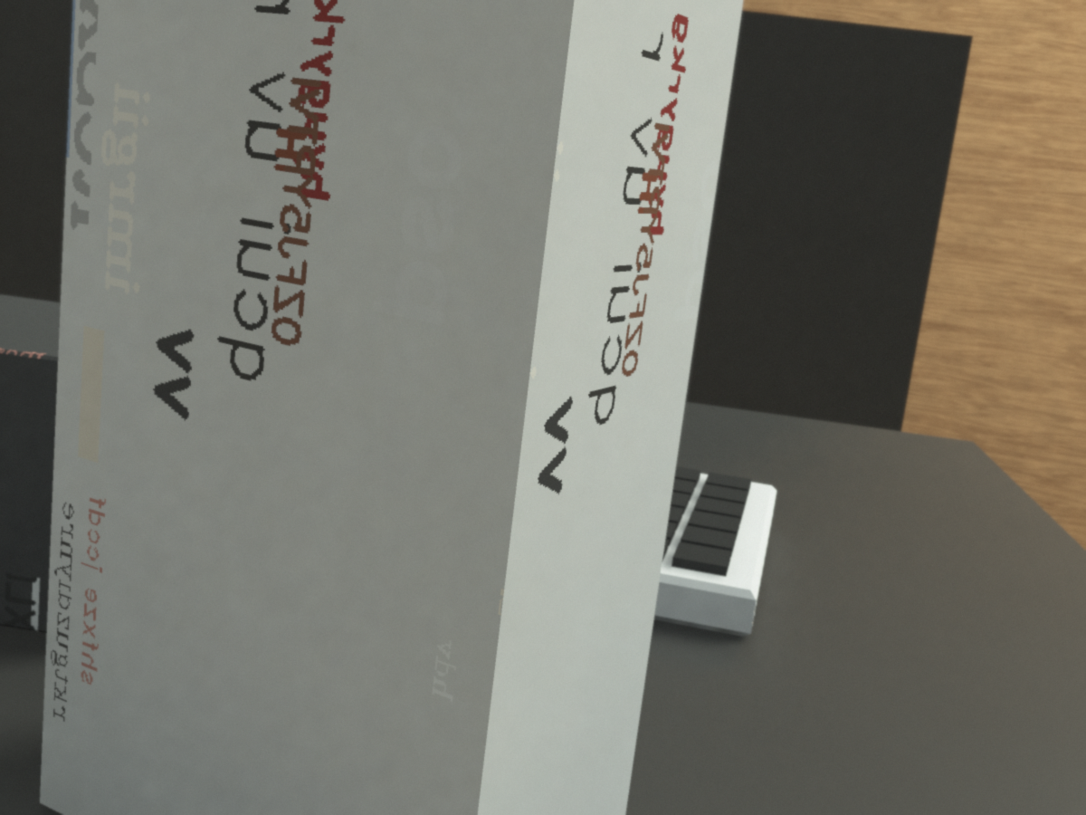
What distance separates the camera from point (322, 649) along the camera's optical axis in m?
0.194

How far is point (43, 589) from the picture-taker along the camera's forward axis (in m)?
0.302

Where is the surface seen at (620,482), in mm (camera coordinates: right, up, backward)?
(13, -12, -205)

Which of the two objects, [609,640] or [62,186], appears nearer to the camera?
[609,640]

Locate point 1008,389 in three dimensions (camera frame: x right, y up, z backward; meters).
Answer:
(1.142, 0.043, -3.102)

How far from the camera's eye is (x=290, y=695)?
0.650 ft

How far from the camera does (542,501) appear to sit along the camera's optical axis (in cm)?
18.1

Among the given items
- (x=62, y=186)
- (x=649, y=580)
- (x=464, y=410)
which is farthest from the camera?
(x=62, y=186)

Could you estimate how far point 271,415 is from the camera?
193 mm

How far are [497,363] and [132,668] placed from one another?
0.300 feet

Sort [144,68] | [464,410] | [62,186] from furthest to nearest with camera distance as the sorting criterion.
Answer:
[62,186] > [144,68] > [464,410]

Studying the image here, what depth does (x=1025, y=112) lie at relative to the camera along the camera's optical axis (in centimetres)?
299.2

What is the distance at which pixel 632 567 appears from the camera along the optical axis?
217 millimetres

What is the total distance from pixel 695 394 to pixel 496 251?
79.1cm

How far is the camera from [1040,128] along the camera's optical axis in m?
2.988

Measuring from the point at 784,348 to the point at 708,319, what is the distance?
2.37 inches

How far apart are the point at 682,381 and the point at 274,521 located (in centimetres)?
7.4

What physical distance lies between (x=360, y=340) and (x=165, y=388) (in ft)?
0.132

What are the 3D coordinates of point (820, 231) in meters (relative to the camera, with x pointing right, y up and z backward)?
(0.202, 0.128, -0.919)

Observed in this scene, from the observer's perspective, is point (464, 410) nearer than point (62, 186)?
Yes

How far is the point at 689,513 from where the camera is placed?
424 millimetres

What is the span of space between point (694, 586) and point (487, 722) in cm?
18.4
